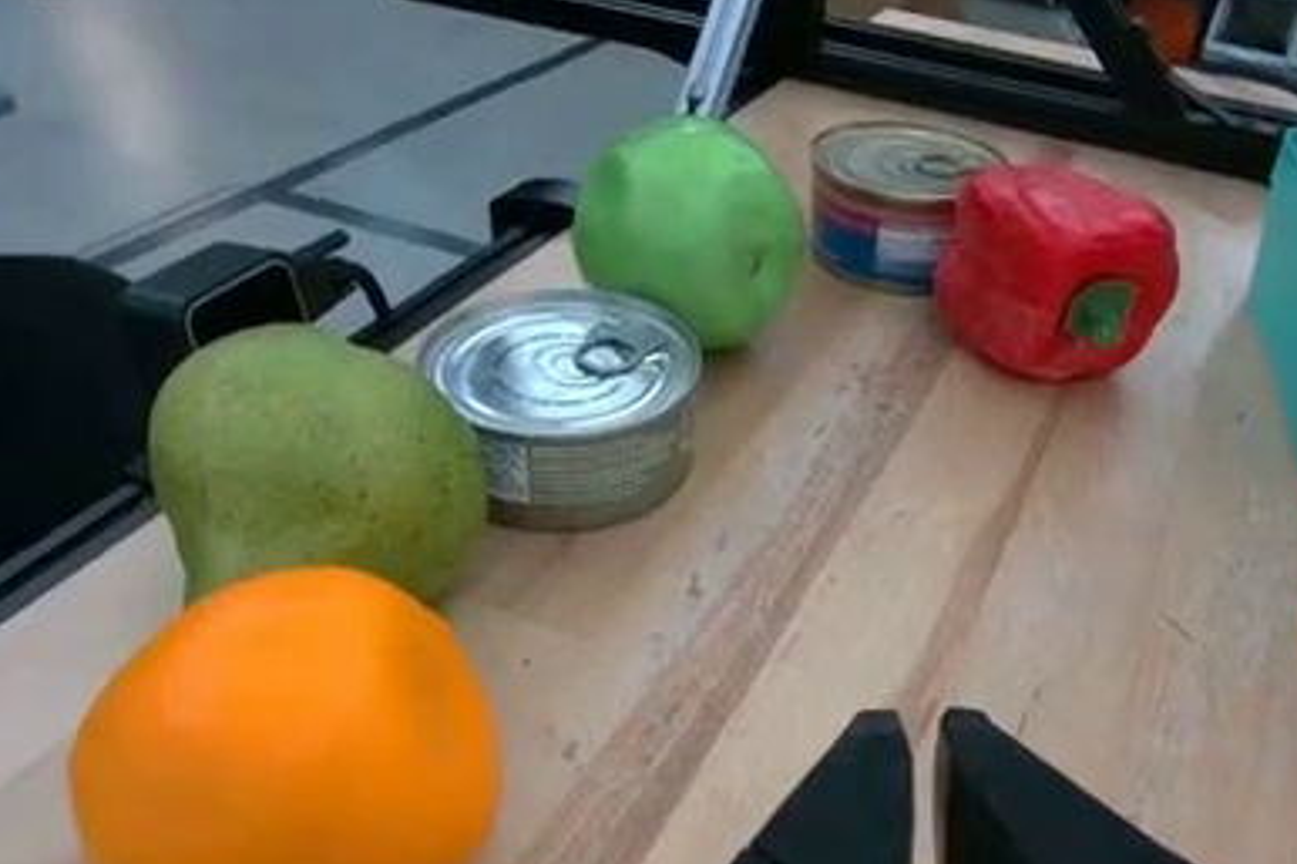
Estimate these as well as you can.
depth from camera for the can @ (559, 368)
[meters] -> 0.336
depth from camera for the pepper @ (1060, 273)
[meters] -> 0.379
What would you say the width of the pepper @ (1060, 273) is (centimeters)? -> 8.4
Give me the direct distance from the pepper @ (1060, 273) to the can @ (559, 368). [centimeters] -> 17.5
